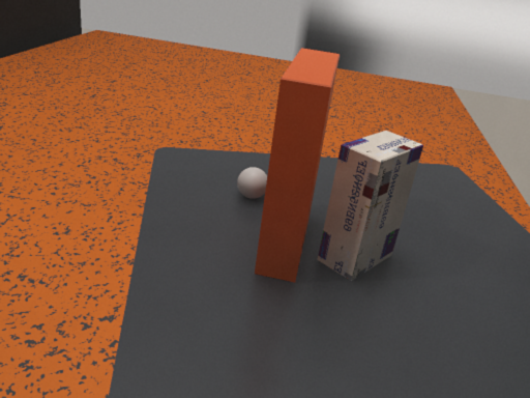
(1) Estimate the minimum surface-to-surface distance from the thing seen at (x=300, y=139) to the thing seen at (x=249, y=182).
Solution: 0.016 meters
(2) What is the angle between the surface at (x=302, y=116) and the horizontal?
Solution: 90°
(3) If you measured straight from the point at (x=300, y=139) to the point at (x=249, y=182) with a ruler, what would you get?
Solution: 0.133 meters
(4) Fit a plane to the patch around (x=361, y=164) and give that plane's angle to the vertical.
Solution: 0°
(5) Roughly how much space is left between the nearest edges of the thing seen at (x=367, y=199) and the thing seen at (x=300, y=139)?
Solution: 0.012 meters
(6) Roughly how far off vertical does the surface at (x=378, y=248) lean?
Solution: 0°
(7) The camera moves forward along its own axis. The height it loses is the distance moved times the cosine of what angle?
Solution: 62°
